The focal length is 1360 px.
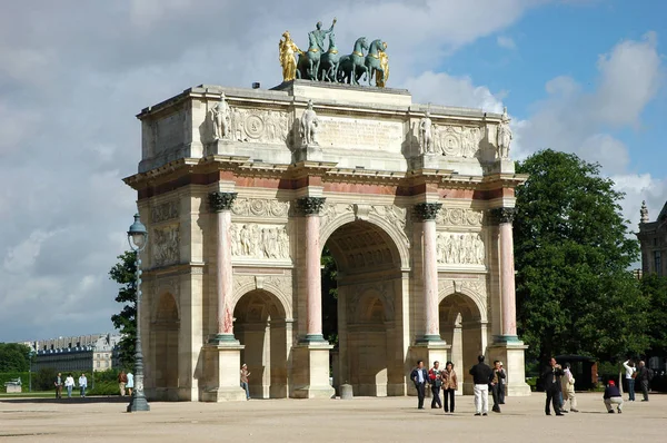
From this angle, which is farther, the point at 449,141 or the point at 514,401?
the point at 449,141

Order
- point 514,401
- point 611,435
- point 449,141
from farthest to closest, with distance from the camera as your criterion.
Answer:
point 449,141, point 514,401, point 611,435

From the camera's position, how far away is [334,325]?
253 feet

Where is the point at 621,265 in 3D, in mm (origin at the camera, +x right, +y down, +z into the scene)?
(15464, 2354, 73000)

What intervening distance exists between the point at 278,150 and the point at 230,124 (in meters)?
2.64

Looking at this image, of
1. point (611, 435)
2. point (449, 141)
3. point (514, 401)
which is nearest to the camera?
point (611, 435)

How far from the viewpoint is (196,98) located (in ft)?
180

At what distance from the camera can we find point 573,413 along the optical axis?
129 feet

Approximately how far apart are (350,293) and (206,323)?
9.82 m

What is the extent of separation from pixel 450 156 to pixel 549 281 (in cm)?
1141

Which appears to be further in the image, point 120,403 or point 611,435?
point 120,403

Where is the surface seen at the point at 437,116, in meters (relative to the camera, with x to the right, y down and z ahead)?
(4.59, -4.64, 60.16)

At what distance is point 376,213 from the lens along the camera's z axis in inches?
2296

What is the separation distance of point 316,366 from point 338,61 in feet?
44.9

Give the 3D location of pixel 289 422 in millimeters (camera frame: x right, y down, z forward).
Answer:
(-1123, 5130, 34812)

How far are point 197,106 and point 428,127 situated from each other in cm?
1029

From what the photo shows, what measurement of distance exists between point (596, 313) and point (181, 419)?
36778 millimetres

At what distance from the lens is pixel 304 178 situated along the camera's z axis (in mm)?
55688

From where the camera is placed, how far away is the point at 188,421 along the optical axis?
36188 millimetres

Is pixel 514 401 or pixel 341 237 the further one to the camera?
pixel 341 237

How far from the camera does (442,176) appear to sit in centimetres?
5891

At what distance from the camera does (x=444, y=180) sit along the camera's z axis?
59.7m

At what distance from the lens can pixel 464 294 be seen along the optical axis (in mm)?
60281
